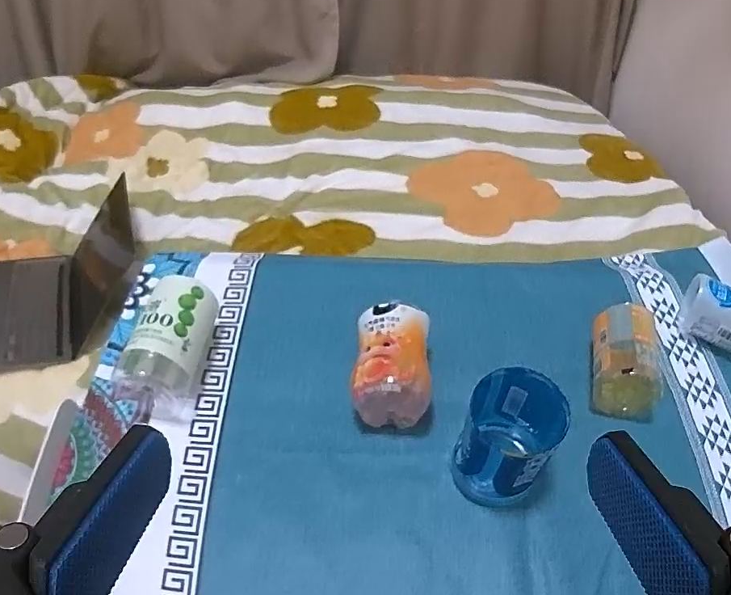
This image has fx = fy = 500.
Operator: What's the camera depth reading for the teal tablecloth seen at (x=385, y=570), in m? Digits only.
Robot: 0.294
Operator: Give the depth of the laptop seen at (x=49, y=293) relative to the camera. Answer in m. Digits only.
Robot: 0.740
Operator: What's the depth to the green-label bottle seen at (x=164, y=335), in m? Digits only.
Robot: 0.359
